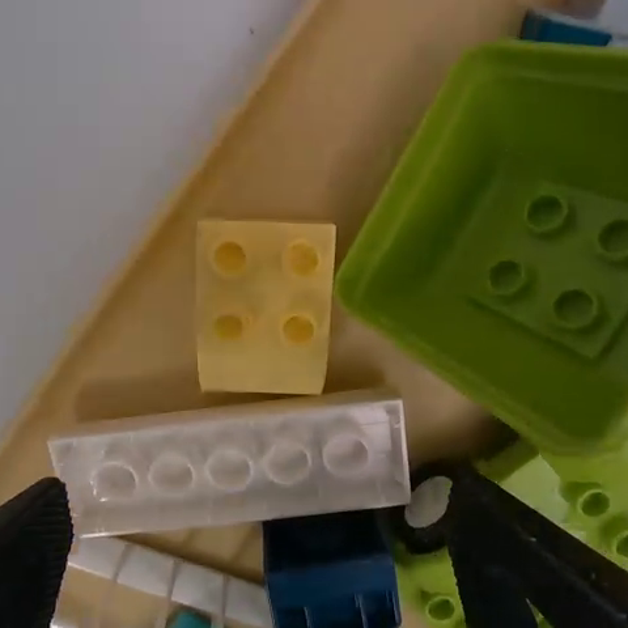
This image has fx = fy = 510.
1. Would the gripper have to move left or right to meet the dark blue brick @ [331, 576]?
right
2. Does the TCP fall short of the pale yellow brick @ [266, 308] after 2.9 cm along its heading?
yep
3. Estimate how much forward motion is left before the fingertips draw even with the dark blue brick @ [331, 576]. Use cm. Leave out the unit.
1.7
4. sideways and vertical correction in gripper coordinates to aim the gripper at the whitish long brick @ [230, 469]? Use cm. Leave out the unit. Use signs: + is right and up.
-0.8, -2.6
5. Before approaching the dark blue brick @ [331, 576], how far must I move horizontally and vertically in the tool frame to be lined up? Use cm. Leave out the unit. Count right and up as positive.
1.8, -4.3
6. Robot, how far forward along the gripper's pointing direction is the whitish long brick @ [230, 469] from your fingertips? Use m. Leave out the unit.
0.038
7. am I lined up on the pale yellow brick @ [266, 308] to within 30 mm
yep
